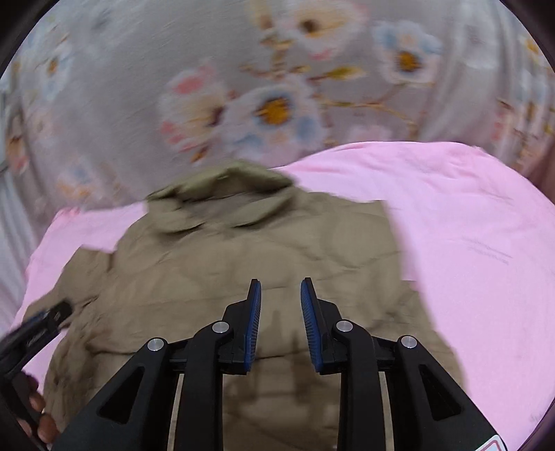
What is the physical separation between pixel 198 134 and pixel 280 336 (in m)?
0.43

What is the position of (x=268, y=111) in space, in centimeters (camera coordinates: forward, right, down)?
(38.7, -2.1, -24.9)

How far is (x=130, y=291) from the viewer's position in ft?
0.77

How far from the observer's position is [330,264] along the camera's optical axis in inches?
8.72

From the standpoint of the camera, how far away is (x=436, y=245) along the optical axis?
224 mm

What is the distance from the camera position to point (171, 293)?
0.22m

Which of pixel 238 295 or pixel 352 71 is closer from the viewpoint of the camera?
pixel 238 295

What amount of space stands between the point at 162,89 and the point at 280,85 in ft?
0.80

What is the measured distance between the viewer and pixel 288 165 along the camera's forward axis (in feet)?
1.50

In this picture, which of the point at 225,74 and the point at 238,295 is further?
the point at 225,74

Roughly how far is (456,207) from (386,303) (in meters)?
0.27

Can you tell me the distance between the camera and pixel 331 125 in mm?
412

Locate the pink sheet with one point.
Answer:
(468, 243)

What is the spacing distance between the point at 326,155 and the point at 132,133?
1.490 feet

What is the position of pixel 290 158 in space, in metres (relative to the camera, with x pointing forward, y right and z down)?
(0.472, 0.027, -0.172)

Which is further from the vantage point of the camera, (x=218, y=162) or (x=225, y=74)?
(x=218, y=162)

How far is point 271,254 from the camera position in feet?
0.82

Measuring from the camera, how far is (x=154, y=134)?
1.278ft
